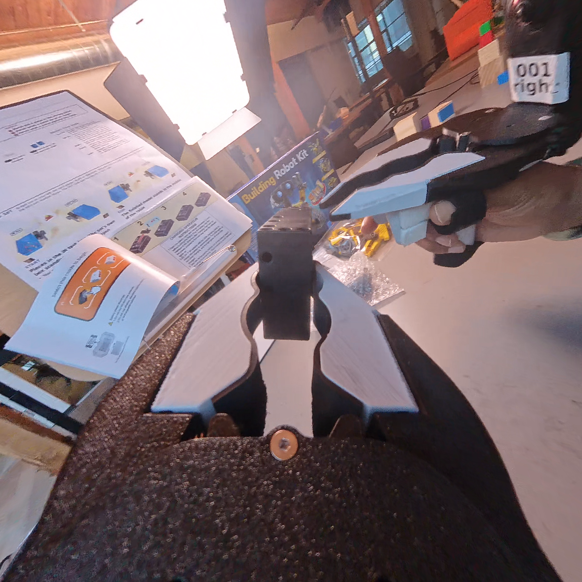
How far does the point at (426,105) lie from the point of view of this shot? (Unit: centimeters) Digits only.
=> 91.8
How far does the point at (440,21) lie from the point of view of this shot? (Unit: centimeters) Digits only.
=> 393.8
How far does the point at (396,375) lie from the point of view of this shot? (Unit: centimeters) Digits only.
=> 7.2
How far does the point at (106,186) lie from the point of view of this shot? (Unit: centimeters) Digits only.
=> 38.1
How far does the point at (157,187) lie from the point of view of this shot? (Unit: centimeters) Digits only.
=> 41.0
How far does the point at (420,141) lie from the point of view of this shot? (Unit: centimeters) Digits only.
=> 20.2
